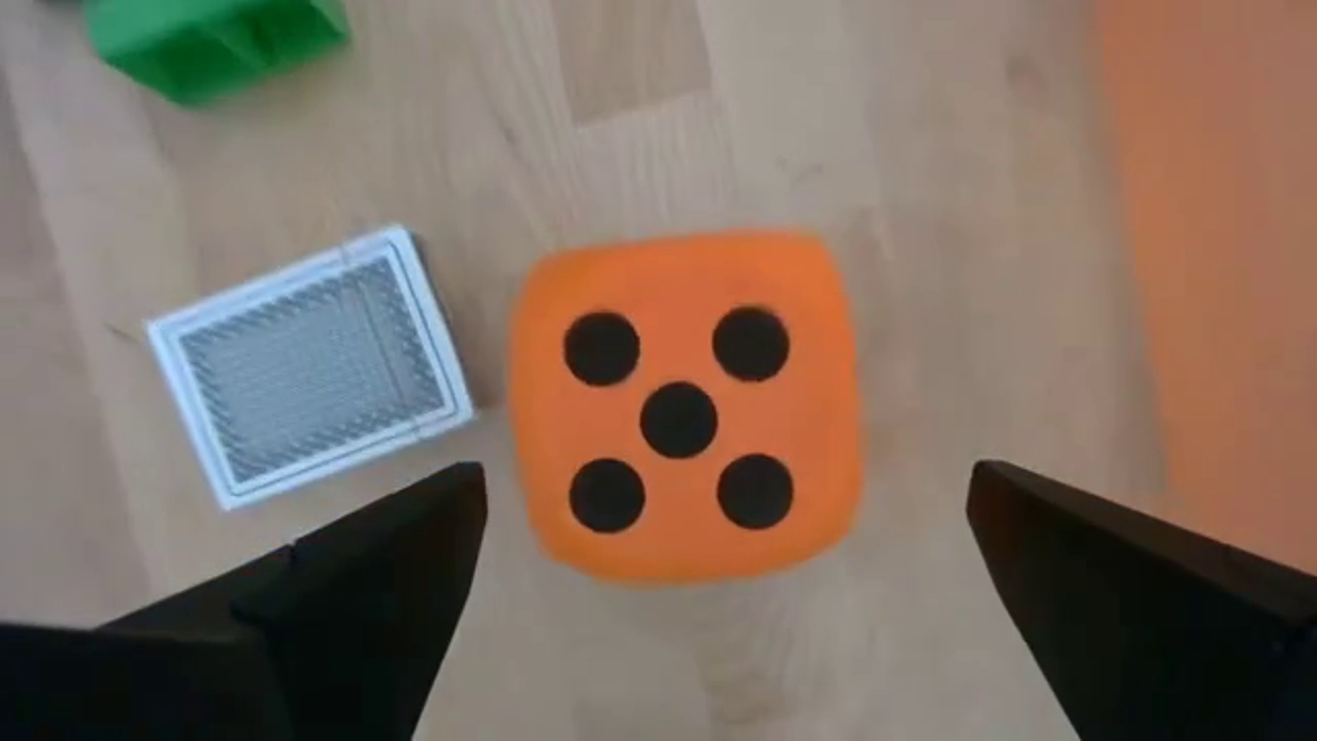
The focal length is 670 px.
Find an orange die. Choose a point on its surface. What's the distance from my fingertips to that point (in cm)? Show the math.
Where the fingertips would meet: pixel (725, 487), depth ~ 10.9 cm
Orange die: pixel (688, 402), depth ~ 14.5 cm
Ahead = object depth - fingertip depth = 14.5 - 10.9 = 3.6 cm
Right of the fingertips ~ -0.5 cm
Down from the fingertips ~ -1.2 cm
Straight-line distance = sqrt(ahead**2 + right**2 + down**2) = sqrt(3.6**2 + (-0.5)**2 + (-1.2)**2) = 3.8 cm
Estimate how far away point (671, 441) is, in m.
0.145
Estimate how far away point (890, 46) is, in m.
0.217
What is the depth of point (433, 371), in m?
0.208
